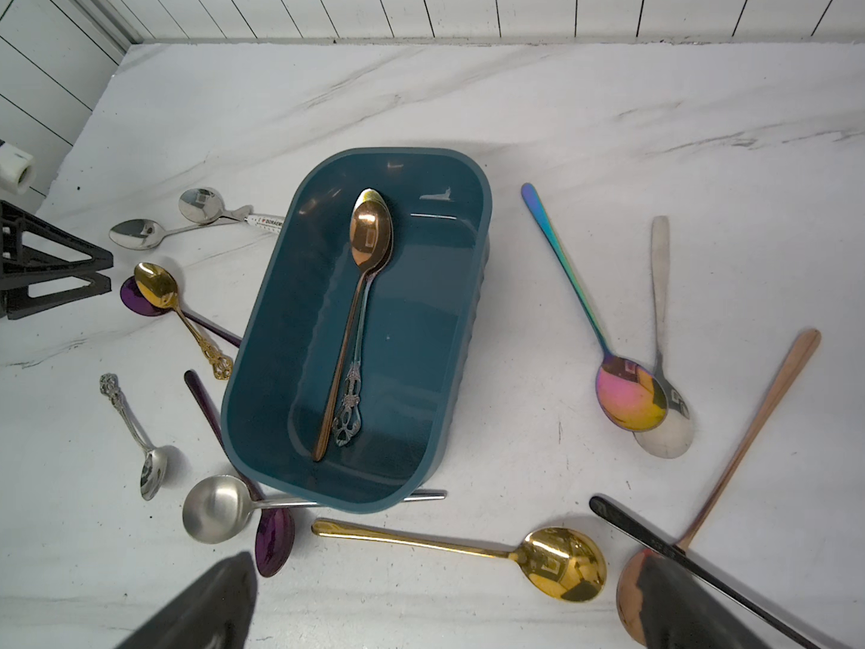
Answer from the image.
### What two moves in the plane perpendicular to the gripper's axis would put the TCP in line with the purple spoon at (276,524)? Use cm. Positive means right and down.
[-13.0, 15.9]

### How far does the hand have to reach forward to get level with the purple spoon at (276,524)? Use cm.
15.5

